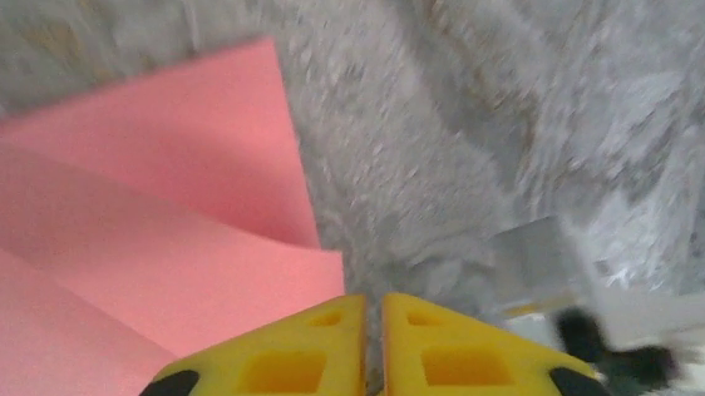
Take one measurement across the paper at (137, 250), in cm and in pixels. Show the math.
Actual size ≈ 3.1 cm
Edges: (115, 317), (155, 198)
Apparent size = √((155 - 115)² + (317 - 198)²) = 126 px
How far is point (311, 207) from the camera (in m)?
0.160
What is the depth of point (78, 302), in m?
0.117
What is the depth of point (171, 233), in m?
0.129
